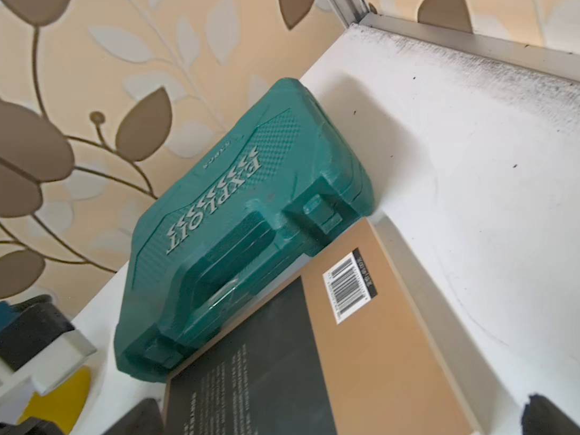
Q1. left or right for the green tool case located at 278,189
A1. Left.

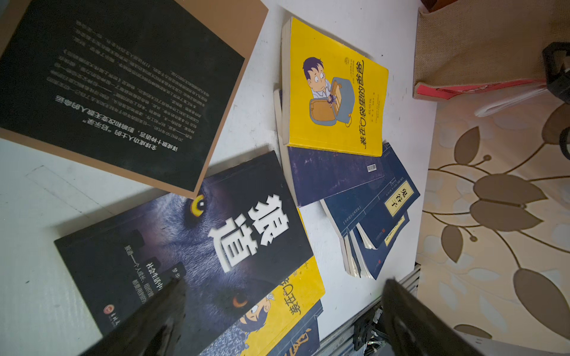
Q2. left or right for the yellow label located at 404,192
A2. Right.

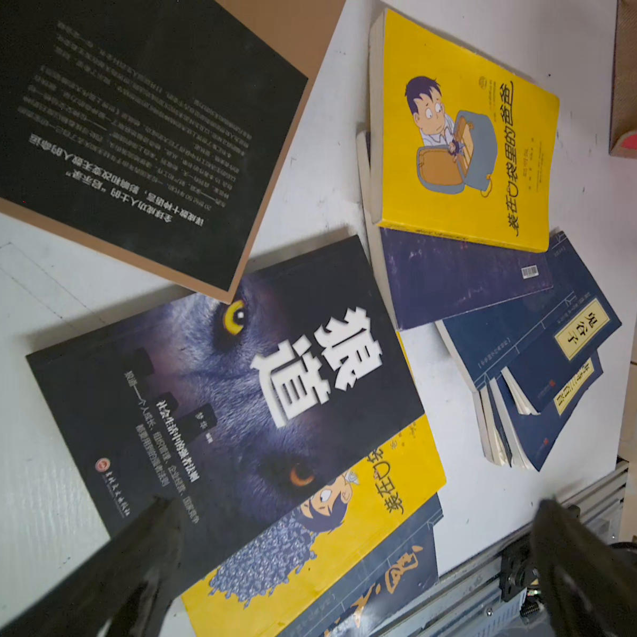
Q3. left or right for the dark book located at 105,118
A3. Left.

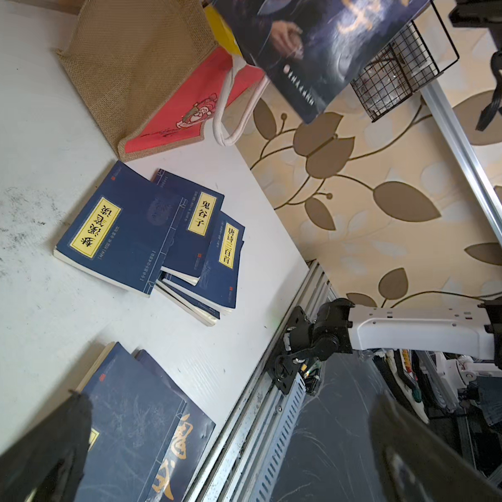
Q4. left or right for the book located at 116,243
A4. Left.

